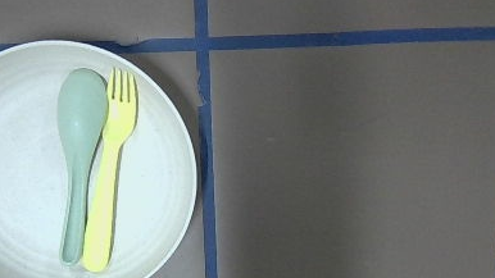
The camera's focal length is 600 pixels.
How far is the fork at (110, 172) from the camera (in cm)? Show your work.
Real span ≈ 15.6 cm
Opposite edges: (96, 272), (126, 72)
Apparent span = √((126 − 96)² + (272 − 72)²) = 202 px
Distance from the camera = focal length × real span ÷ apparent span = 600 × 15.6 ÷ 202 = 46.3 cm
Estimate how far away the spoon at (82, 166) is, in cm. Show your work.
Real span ≈ 14.1 cm
Opposite edges: (82, 68), (82, 250)
Apparent span = 250 − 68 = 182 px
Distance from the camera = focal length × real span ÷ apparent span = 600 × 14.1 ÷ 182 = 46.5 cm
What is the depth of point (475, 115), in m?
0.463
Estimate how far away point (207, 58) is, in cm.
45.3
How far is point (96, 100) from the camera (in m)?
0.442
